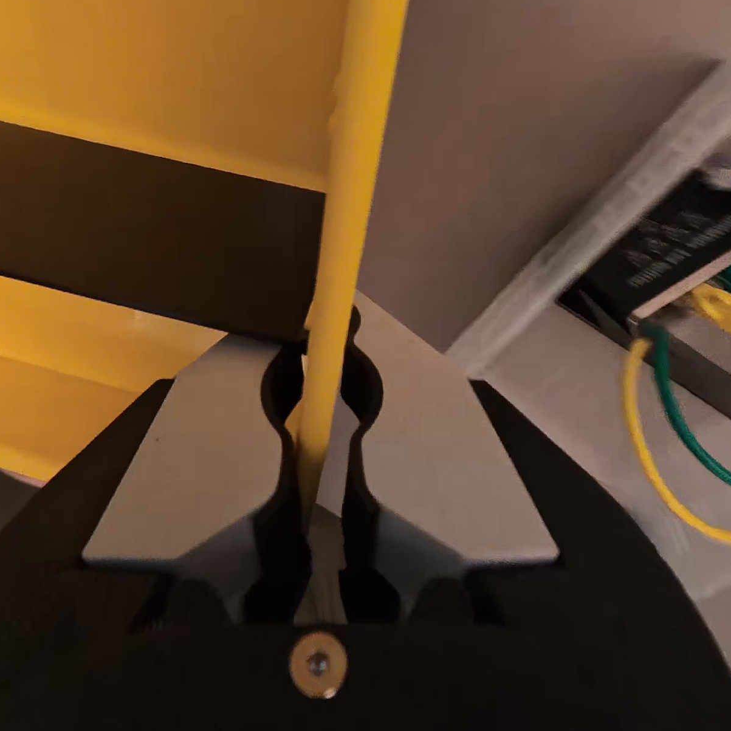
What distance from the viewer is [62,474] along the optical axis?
75 mm

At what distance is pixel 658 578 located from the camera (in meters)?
0.068

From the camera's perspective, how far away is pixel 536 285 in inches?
11.46

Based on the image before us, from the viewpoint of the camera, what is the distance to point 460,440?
0.281 ft

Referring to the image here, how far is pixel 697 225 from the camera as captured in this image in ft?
0.867

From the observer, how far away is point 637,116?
0.937ft

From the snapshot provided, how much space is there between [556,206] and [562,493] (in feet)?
0.959

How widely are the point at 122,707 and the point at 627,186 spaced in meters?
0.330

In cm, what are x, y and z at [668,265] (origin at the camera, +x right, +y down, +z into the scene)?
(15.5, -5.4, 26.4)

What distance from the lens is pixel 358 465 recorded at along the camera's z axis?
8.0 centimetres

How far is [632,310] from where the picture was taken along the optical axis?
10.38 inches

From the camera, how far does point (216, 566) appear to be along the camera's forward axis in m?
0.068

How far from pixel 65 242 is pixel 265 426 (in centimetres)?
7.4

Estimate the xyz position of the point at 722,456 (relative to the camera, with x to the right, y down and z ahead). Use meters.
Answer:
(0.266, 0.065, 0.400)

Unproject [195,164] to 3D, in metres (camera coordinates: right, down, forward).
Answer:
(-0.057, -0.067, 0.153)
